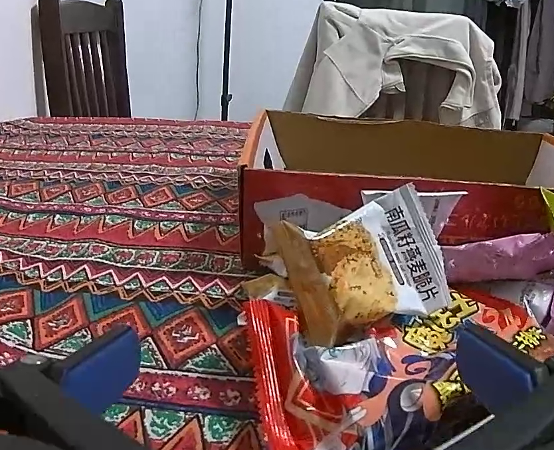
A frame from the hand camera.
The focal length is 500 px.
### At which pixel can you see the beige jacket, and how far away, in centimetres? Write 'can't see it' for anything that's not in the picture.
column 396, row 58, 123.4 cm

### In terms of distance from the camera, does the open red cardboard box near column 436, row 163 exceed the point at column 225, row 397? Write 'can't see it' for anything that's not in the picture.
yep

